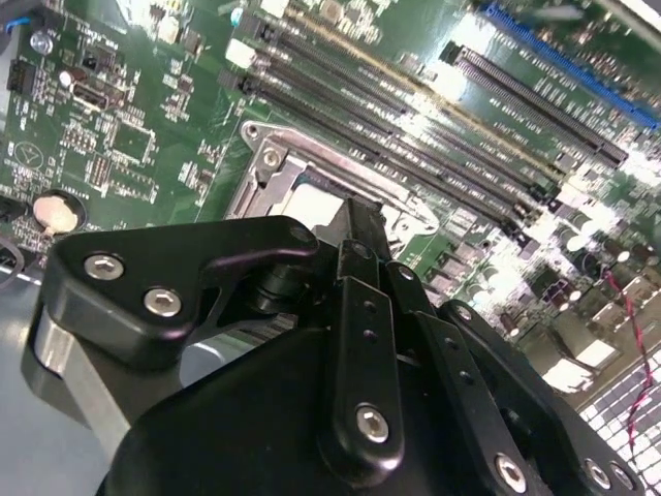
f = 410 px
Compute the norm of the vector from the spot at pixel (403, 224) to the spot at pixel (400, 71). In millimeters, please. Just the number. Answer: 69
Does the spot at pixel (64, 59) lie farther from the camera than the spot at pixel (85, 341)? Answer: Yes
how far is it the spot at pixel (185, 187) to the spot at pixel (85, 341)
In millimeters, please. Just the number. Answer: 134
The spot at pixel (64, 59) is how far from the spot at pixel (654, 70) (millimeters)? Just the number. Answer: 210
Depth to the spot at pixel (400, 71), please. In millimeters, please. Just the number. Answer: 168
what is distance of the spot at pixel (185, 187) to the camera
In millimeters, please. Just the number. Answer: 193
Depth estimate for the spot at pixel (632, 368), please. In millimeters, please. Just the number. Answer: 201
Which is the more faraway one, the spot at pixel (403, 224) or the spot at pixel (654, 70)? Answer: spot at pixel (403, 224)
